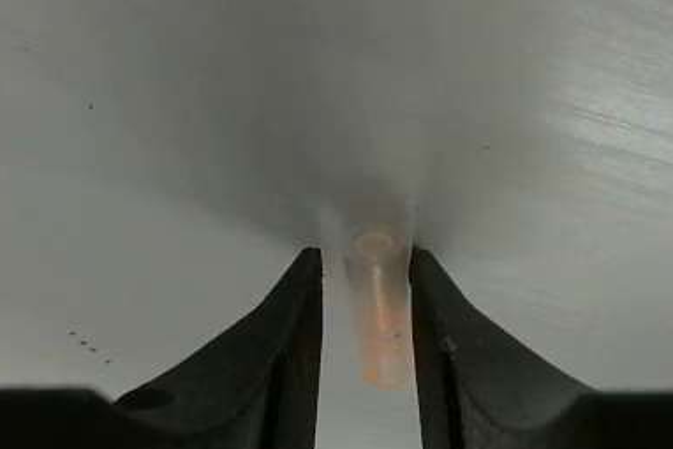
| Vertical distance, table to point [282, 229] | 0.0 cm |
